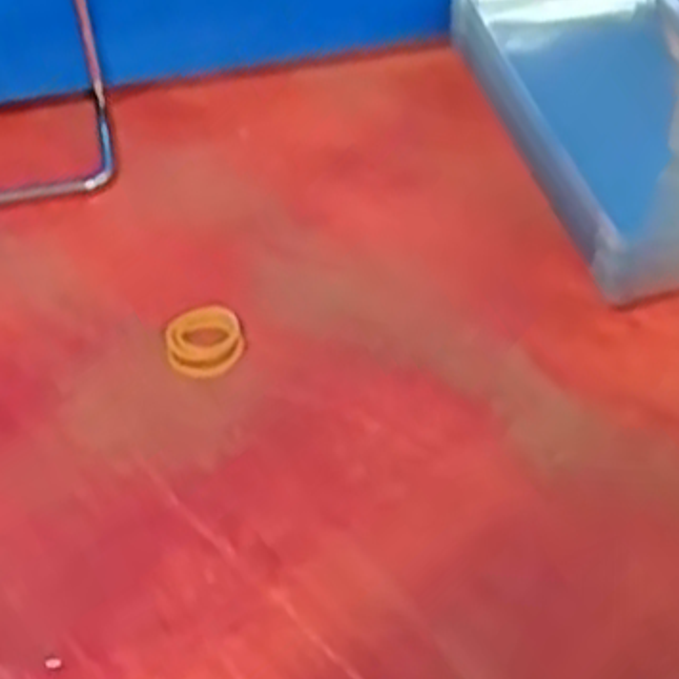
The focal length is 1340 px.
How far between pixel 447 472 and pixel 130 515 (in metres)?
0.084

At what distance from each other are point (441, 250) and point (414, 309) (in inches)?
1.12

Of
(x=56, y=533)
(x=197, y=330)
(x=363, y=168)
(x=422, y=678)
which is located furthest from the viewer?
(x=363, y=168)

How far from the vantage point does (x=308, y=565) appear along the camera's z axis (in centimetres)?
33.5

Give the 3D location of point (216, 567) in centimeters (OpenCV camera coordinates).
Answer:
(-3.0, 5.6, 33.2)

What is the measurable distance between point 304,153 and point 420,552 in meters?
0.173

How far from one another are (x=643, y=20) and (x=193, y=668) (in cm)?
30.0

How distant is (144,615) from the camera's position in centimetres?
32.5

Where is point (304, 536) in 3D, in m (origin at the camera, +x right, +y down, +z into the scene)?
(-0.009, 0.050, 0.342)

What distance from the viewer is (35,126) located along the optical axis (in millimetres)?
485

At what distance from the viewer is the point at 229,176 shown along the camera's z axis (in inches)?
17.75

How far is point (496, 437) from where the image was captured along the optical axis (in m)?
0.362

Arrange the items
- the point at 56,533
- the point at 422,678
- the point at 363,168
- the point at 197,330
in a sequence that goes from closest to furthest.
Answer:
the point at 422,678
the point at 56,533
the point at 197,330
the point at 363,168

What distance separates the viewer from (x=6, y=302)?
0.410m

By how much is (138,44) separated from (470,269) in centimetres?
14.9

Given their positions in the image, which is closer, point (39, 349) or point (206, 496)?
point (206, 496)

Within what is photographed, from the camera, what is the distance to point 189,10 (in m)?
0.471

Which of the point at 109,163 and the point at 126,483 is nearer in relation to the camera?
the point at 126,483

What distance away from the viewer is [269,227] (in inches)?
17.02

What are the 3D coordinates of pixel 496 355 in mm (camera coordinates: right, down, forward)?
(46, 5, 386)

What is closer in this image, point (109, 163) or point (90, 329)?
point (90, 329)

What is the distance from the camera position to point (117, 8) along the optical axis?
459 millimetres

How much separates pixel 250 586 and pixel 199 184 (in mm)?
168
